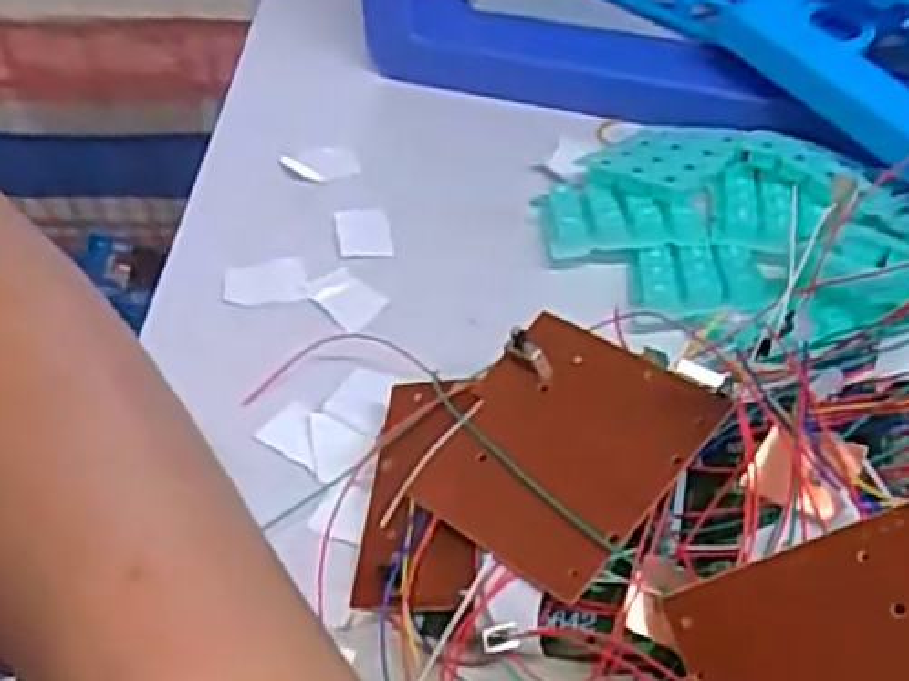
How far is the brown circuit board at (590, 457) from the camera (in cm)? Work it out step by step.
Edges: (633, 352), (491, 556)
Actual size ≈ 7.1 cm
Size in pixels = √((633 − 491)² + (556 − 352)²) = 249 px
Focal length ≈ 1110 px
Depth = focal length × actual size ÷ size in pixels = 1110 × 7.1 ÷ 249 = 31.7 cm
